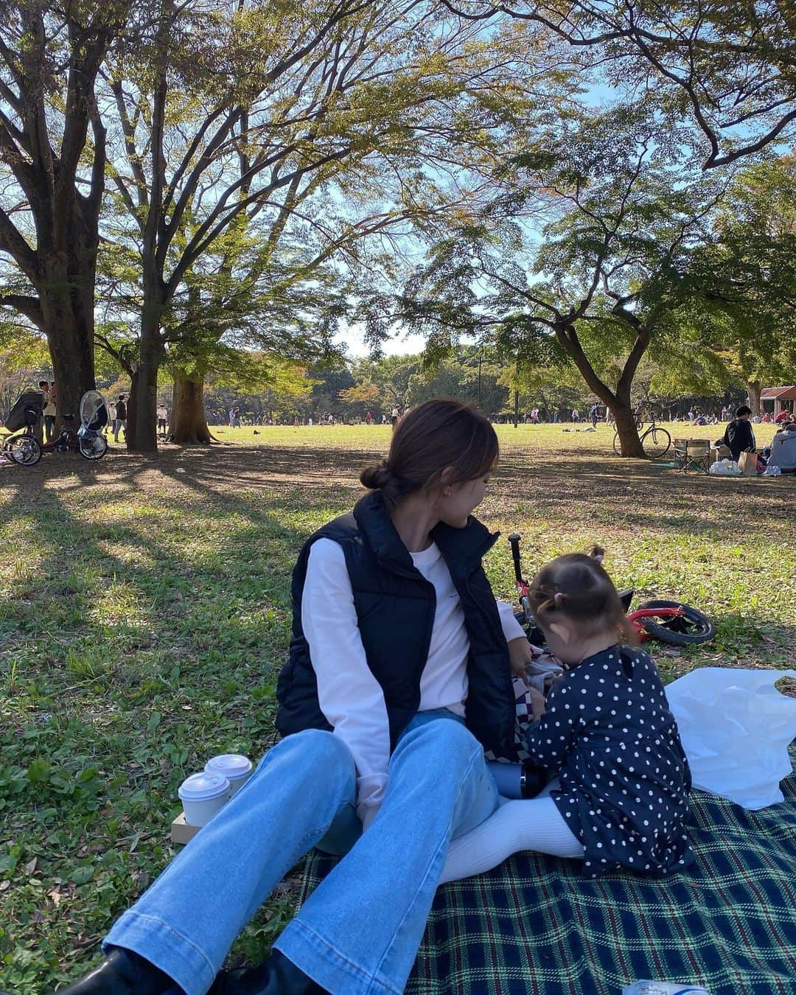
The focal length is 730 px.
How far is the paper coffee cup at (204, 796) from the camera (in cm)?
208.2
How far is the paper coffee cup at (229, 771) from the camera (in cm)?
223.2
